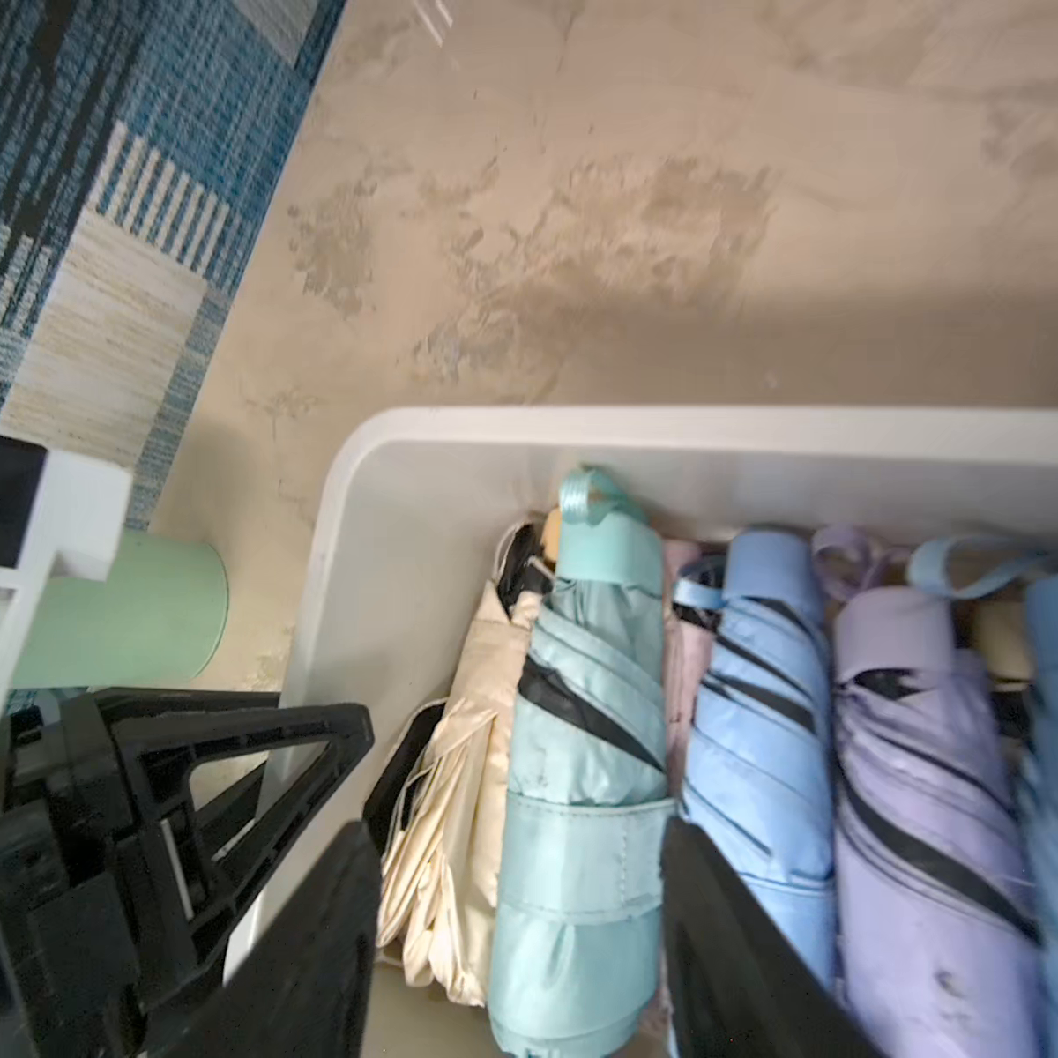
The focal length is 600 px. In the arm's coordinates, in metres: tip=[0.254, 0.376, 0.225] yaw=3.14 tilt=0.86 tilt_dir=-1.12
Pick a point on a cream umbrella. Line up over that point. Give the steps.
Cream umbrella: pixel (462, 734)
Spot straight below the gripper: (682, 788)
Gap right in the picture ≈ -0.083 m
Gap up in the picture ≈ 0.014 m
Picture right, in the arm's axes = (cos(yaw), sin(yaw)) = (cos(3.14), sin(3.14)) = (-1.000, 0.002)
Picture up, in the arm's axes = (-sin(yaw), cos(yaw)) = (-0.002, -1.000)
Move = gap right × picture right + gap up × picture up = -0.083 × (-1.000, 0.002) + 0.014 × (-0.002, -1.000) = (0.083, -0.014) m
Goal = tip + move = (0.254, 0.376) + (0.083, -0.014) = (0.337, 0.362) m
Length of the move = √(0.083² + (-0.014)²) = 0.084 m
Lined up to begin with (within 0.02 m)? 0.084 ≥ 0.02, so no
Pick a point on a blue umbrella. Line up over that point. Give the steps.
Blue umbrella: pixel (763, 716)
Spot straight below the gripper: (682, 788)
Gap right in the picture ≈ 0.027 m
Gap up in the picture ≈ 0.021 m
Picture right, in the arm's axes = (cos(yaw), sin(yaw)) = (cos(3.14), sin(3.14)) = (-1.000, 0.002)
Picture up, in the arm's axes = (-sin(yaw), cos(yaw)) = (-0.002, -1.000)
Move = gap right × picture right + gap up × picture up = 0.027 × (-1.000, 0.002) + 0.021 × (-0.002, -1.000) = (-0.027, -0.021) m
Goal = tip + move = (0.254, 0.376) + (-0.027, -0.021) = (0.227, 0.355) m
Length of the move = √((-0.027)² + (-0.021)²) = 0.034 m
Lined up to begin with (within 0.02 m)? 0.034 ≥ 0.02, so no
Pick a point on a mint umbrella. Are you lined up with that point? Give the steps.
Mint umbrella: pixel (590, 734)
Spot straight below the gripper: (682, 788)
Gap right in the picture ≈ -0.023 m
Gap up in the picture ≈ 0.016 m
Picture right, in the arm's axes = (cos(yaw), sin(yaw)) = (cos(3.14), sin(3.14)) = (-1.000, 0.002)
Picture up, in the arm's axes = (-sin(yaw), cos(yaw)) = (-0.002, -1.000)
Move = gap right × picture right + gap up × picture up = -0.023 × (-1.000, 0.002) + 0.016 × (-0.002, -1.000) = (0.023, -0.016) m
Goal = tip + move = (0.254, 0.376) + (0.023, -0.016) = (0.277, 0.360) m
Length of the move = √(0.023² + (-0.016)²) = 0.028 m
Lined up (within 0.02 m)? 0.028 ≥ 0.02, so no
